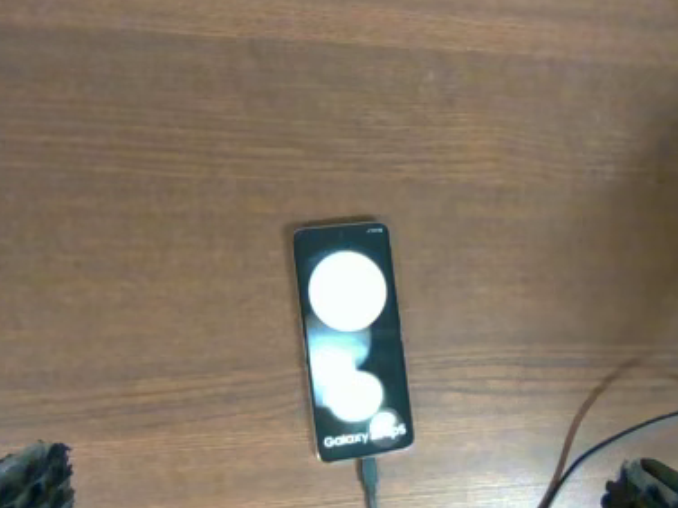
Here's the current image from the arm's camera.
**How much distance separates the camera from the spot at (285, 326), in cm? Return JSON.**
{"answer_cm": 41}

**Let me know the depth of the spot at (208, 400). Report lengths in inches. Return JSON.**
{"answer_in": 16}

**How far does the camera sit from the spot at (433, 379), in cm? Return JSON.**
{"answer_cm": 43}

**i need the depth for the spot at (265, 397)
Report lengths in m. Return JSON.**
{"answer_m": 0.40}

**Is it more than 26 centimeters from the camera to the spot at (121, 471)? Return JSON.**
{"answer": true}

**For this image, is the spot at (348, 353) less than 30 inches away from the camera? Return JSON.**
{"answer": true}

